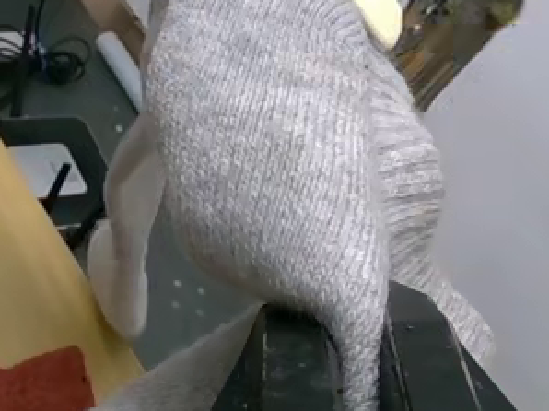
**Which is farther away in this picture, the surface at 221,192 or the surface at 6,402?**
the surface at 6,402

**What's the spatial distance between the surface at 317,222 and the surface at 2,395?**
23.0 centimeters

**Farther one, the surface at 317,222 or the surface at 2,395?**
the surface at 2,395

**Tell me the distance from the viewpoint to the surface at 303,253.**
7.8 centimeters

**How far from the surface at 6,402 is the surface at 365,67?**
22.3 centimeters

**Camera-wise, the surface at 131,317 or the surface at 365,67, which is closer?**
the surface at 365,67

